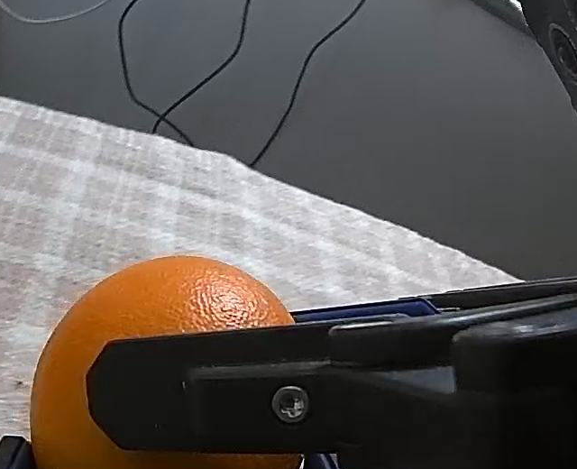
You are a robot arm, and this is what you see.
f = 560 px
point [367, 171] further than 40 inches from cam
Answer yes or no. No
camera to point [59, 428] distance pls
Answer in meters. 0.094
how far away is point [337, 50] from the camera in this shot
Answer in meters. 0.578
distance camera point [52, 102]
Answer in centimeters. 55.2
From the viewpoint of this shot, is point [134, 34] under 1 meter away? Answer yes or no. Yes
